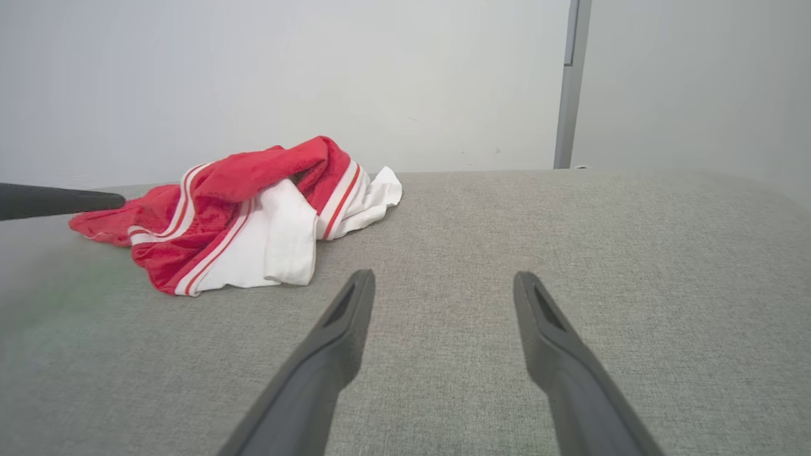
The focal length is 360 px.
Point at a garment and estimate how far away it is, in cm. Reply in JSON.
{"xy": [233, 219], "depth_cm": 31.3}
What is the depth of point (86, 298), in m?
0.272
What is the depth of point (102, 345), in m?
0.232
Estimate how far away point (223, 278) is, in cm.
26.7
